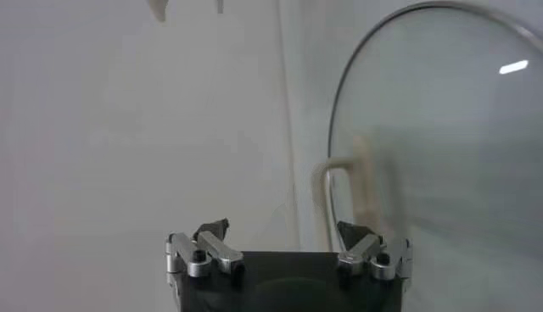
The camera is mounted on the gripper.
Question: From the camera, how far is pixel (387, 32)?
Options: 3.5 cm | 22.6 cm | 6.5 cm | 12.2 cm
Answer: 22.6 cm

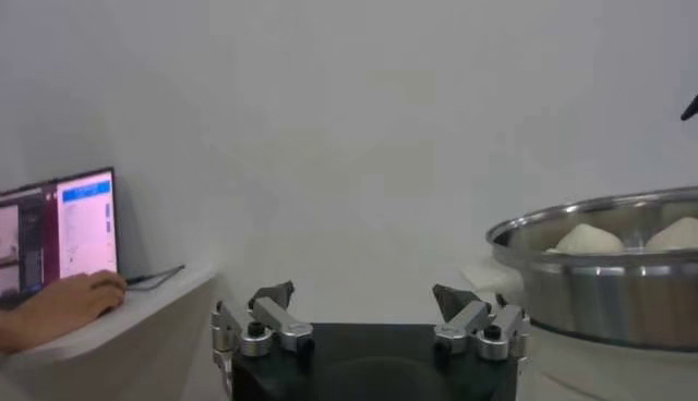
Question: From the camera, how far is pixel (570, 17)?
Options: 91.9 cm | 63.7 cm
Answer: 63.7 cm

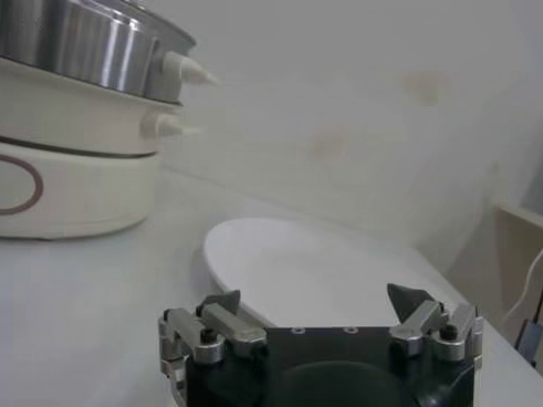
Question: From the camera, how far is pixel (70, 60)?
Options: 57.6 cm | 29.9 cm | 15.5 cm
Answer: 29.9 cm

